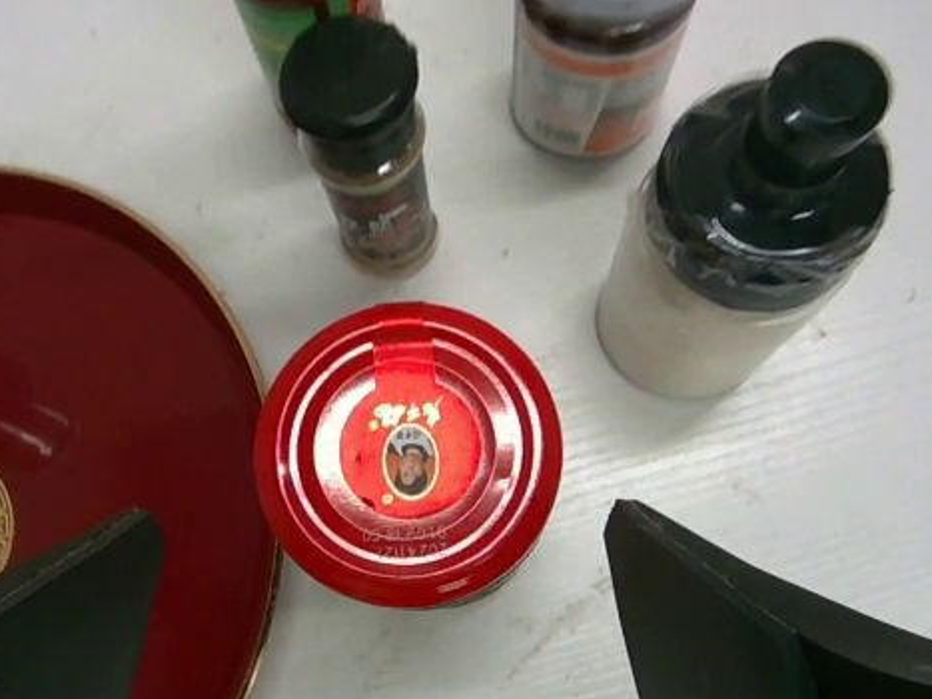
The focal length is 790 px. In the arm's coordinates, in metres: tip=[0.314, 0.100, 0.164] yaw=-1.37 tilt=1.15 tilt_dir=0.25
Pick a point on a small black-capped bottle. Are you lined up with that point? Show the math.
Small black-capped bottle: pixel (352, 74)
Going straight down, the gripper lands at: (389, 531)
Error right in the picture ≈ -0.013 m
Error up in the picture ≈ 0.132 m
Picture right, in the arm's axes = (cos(yaw), sin(yaw)) = (cos(-1.37), sin(-1.37)) = (0.199, -0.980)
Picture up, in the arm's axes = (-sin(yaw), cos(yaw)) = (0.980, 0.199)
Move = error right * picture right + error up * picture up = -0.013 * (0.199, -0.980) + 0.132 * (0.980, 0.199) = (0.127, 0.039) m
New position = tip + move = (0.314, 0.100) + (0.127, 0.039) = (0.441, 0.139) m
Length of the move = sqrt(0.127^2 + 0.039^2) = 0.133 m
Lined up (within 0.02 m)? 0.133 >= 0.02, so no
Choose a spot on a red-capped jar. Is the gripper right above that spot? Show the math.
Red-capped jar: pixel (410, 436)
Going straight down, the gripper lands at: (389, 531)
Error right in the picture ≈ 0.005 m
Error up in the picture ≈ 0.019 m
Picture right, in the arm's axes = (cos(yaw), sin(yaw)) = (cos(-1.37), sin(-1.37)) = (0.199, -0.980)
Picture up, in the arm's axes = (-sin(yaw), cos(yaw)) = (0.980, 0.199)
Move = error right * picture right + error up * picture up = 0.005 * (0.199, -0.980) + 0.019 * (0.980, 0.199) = (0.020, -0.001) m
New position = tip + move = (0.314, 0.100) + (0.020, -0.001) = (0.334, 0.099) m
Length of the move = sqrt(0.020^2 + (-0.001)^2) = 0.02002 m
Lined up (within 0.02 m)? 0.02002 >= 0.02, so no
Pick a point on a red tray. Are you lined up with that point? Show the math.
Red tray: pixel (80, 366)
Going straight down, the gripper lands at: (389, 531)
Error right in the picture ≈ -0.146 m
Error up in the picture ≈ 0.089 m
Picture right, in the arm's axes = (cos(yaw), sin(yaw)) = (cos(-1.37), sin(-1.37)) = (0.199, -0.980)
Picture up, in the arm's axes = (-sin(yaw), cos(yaw)) = (0.980, 0.199)
Move = error right * picture right + error up * picture up = -0.146 * (0.199, -0.980) + 0.089 * (0.980, 0.199) = (0.058, 0.161) m
New position = tip + move = (0.314, 0.100) + (0.058, 0.161) = (0.372, 0.261) m
Length of the move = sqrt(0.058^2 + 0.161^2) = 0.171 m
Lined up (within 0.02 m)? 0.171 >= 0.02, so no
